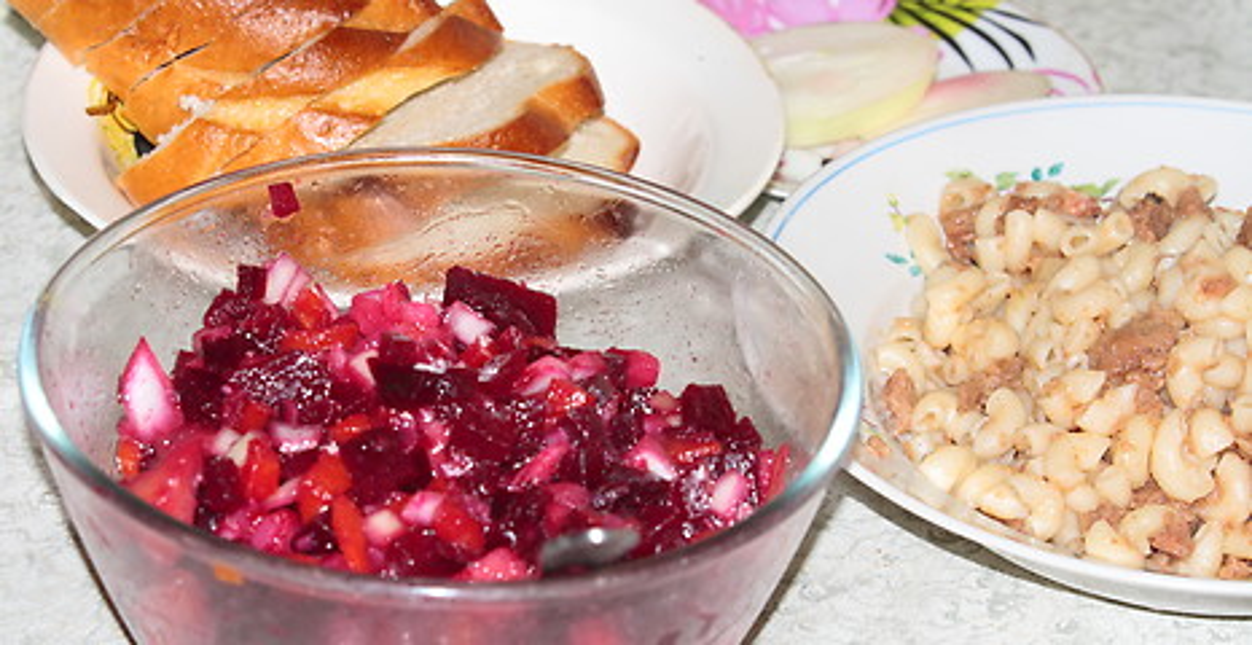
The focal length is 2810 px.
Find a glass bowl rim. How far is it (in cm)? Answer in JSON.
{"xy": [436, 584], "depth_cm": 65.6}
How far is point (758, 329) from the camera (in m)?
0.82
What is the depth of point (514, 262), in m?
0.87
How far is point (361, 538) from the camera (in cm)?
70.1
